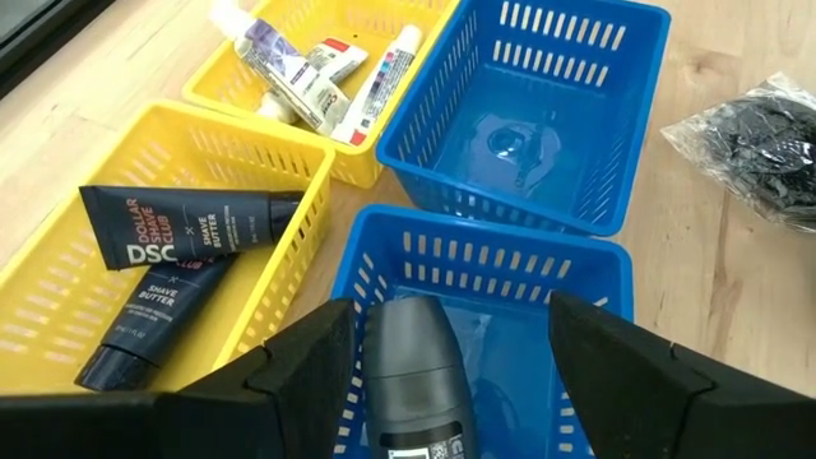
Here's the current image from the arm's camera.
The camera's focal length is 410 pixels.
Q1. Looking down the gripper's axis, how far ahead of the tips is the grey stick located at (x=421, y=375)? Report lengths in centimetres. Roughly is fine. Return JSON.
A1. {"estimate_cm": 3}

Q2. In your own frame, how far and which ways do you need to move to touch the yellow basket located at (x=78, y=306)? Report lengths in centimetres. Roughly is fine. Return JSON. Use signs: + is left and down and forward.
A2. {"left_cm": 17, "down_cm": 4, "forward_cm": 8}

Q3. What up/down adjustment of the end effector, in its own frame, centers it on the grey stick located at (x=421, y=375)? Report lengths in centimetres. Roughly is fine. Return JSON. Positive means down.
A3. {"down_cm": 5}

